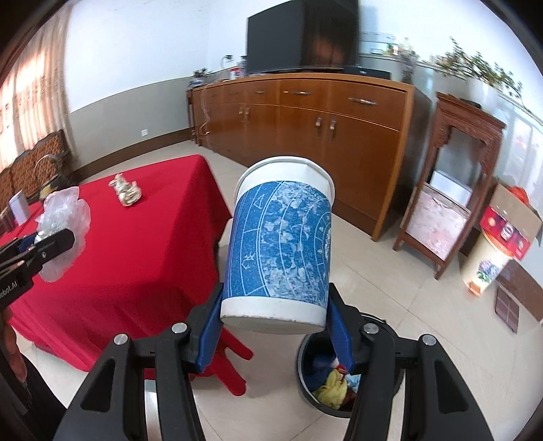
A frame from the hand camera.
What's the camera depth reading for the spot at pixel (250, 285)?
A: 0.17 meters
B: 0.08 meters
B
How far into the scene is the spot at pixel (427, 337), counting from the camera?
A: 0.06 meters
B: 0.11 meters
A
Could you estimate how far the spot at pixel (209, 183) is from the camera?
A: 0.64 meters
B: 1.39 meters
A
I'd like to know which is nearer the camera: the spot at pixel (140, 322) or the spot at pixel (274, 83).
A: the spot at pixel (140, 322)
B: the spot at pixel (274, 83)
A
More than 1.1 meters between the camera and the spot at pixel (143, 131)?
A: Yes
B: No
A
What is the distance between the camera and the spot at pixel (217, 317)?
A: 0.15 meters
B: 0.09 meters
C: 0.03 meters
D: 0.05 meters
B
